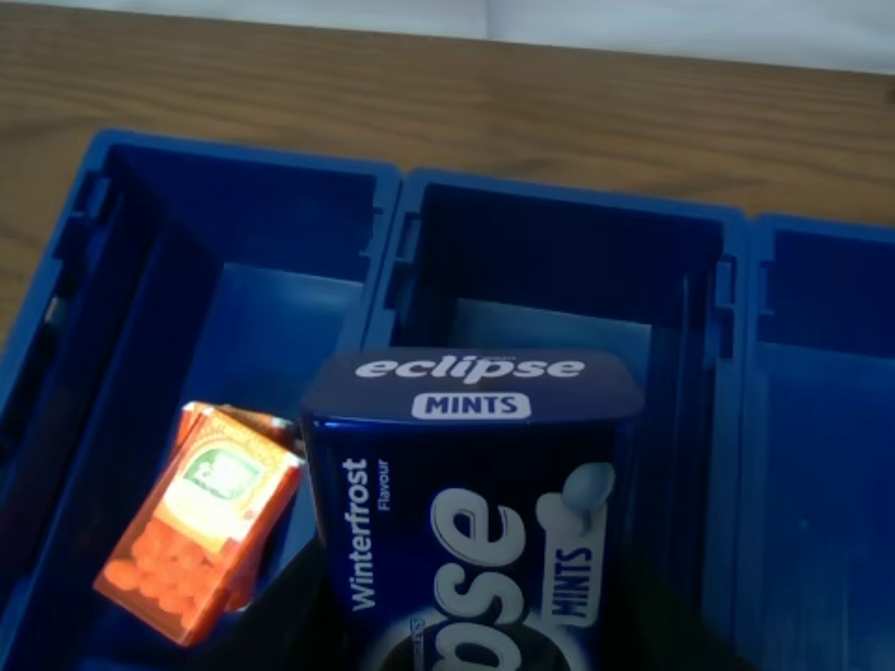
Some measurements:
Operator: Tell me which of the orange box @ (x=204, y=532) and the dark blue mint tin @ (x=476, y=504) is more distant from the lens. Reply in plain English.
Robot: Of the orange box @ (x=204, y=532) and the dark blue mint tin @ (x=476, y=504), the more distant from the viewpoint is the orange box.
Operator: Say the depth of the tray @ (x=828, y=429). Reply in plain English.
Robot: Relative to the camera, the tray @ (x=828, y=429) sits at a depth of 22.5 centimeters.
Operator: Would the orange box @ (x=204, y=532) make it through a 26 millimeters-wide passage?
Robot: no
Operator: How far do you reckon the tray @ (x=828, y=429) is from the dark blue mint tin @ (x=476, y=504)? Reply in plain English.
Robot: As the crow flies, the tray @ (x=828, y=429) to the dark blue mint tin @ (x=476, y=504) is 20.4 centimeters.
